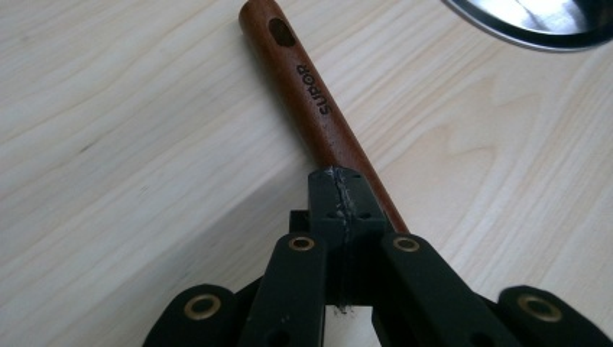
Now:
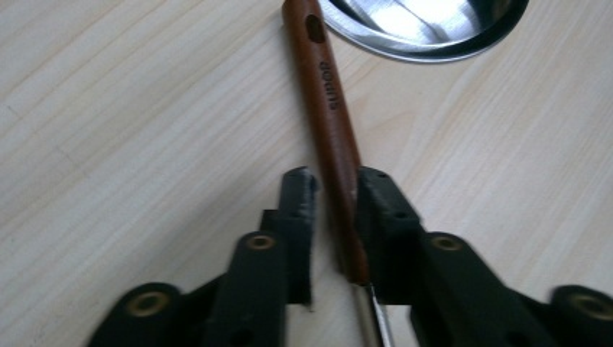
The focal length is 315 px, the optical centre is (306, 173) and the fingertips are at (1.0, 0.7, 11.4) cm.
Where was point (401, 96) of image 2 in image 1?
[525, 78]
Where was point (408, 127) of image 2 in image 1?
[535, 108]
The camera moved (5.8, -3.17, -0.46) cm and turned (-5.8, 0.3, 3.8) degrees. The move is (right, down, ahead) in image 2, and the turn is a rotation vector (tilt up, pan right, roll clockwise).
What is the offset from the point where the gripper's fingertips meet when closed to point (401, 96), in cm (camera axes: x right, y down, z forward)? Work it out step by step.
Match in image 1: (525, 78)
Lens distortion: small
Corrected for the turn = (525, 78) rotated by (5.8, -0.3, -3.8) degrees = (523, 27)
Parallax in x = 523 − 401 = 122 px
Pixels from centre = 523 − 306 = 217 px
Depth = (focal length × move right − pixels from centre × move ahead) / parallax = (315 × 5.8 − 217 × (-0.46)) / 122 = (1827 − (-99.82)) / 122 = 1926.82 / 122 = 15.8 cm
Right of the camera = (x − centre x) × depth / focal length = (401 − 306) × 15.8 / 315 = 4.8 cm
Down from the camera = (y − centre y) × depth / focal length = (96 − 173) × 15.8 / 315 = -3.9 cm
From the fingertips = (right, down, depth) − fingertips = (4.8, -3.9, 15.8) − (1.0, 0.7, 11.4) = (3.8, -4.6, 4.4) cm
Between the fingers? no
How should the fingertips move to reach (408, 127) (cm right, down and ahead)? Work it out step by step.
Match in image 1: (535, 108)
Lens distortion: small
Corrected for the turn = (535, 108) rotated by (5.8, -0.3, -3.8) degrees = (533, 59)
Parallax in x = 533 − 408 = 125 px
Pixels from centre = 533 − 306 = 227 px
Depth = (focal length × move right − pixels from centre × move ahead) / parallax = (315 × 5.8 − 227 × (-0.46)) / 125 = (1827 − (-104.42)) / 125 = 1931.42 / 125 = 15.5 cm
Right of the camera = (x − centre x) × depth / focal length = (408 − 306) × 15.5 / 315 = 5.0 cm
Down from the camera = (y − centre y) × depth / focal length = (127 − 173) × 15.5 / 315 = -2.3 cm
From the fingertips = (right, down, depth) − fingertips = (5.0, -2.3, 15.5) − (1.0, 0.7, 11.4) = (4.0, -3.0, 4.1) cm
Between the fingers? no
